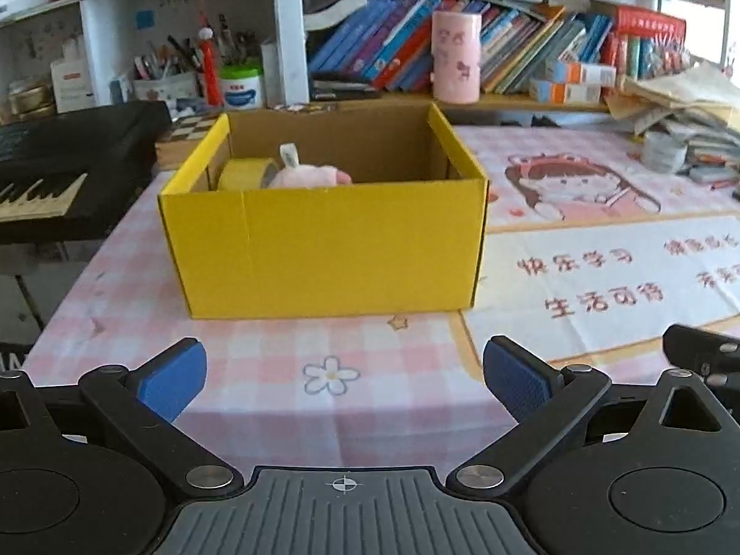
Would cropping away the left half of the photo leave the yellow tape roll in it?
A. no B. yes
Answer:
A
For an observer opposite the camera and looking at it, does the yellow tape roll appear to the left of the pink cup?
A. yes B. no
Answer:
B
